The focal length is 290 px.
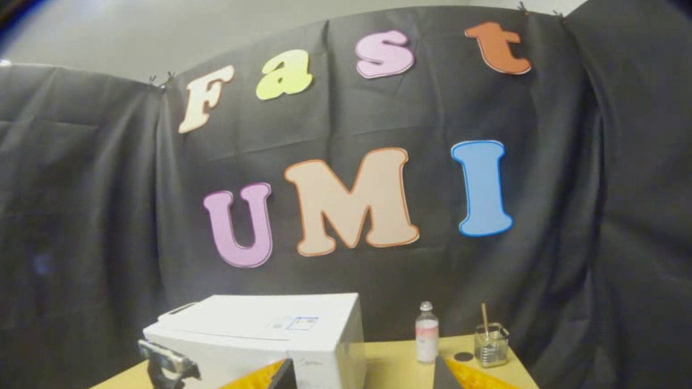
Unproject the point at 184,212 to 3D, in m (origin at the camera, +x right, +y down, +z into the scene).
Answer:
(-0.619, 0.051, 0.977)

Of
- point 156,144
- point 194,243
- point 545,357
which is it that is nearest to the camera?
point 545,357

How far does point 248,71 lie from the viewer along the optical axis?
978 mm

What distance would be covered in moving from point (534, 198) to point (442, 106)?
1.317 feet

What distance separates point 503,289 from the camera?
0.692 meters

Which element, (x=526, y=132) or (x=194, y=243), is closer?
(x=526, y=132)

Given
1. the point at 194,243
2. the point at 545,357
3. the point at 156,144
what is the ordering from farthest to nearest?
1. the point at 156,144
2. the point at 194,243
3. the point at 545,357

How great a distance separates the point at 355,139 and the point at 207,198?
0.560 meters

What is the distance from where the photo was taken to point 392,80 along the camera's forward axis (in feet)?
2.719

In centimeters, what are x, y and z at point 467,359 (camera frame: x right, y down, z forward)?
(30.7, 46.7, 56.7)

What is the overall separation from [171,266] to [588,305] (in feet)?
5.094

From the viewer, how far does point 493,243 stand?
716mm

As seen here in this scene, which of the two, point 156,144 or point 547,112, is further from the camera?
point 156,144

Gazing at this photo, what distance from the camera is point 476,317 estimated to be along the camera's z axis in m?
0.704

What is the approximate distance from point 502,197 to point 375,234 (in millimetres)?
382

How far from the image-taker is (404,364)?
1.965 feet

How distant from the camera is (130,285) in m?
0.855

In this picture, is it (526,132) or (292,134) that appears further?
(292,134)

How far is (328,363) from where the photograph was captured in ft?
1.146

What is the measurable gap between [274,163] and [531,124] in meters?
0.801

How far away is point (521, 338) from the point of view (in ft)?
2.179

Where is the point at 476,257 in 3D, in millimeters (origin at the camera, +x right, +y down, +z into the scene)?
(365, 192, 724)

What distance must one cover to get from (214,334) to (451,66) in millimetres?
1005
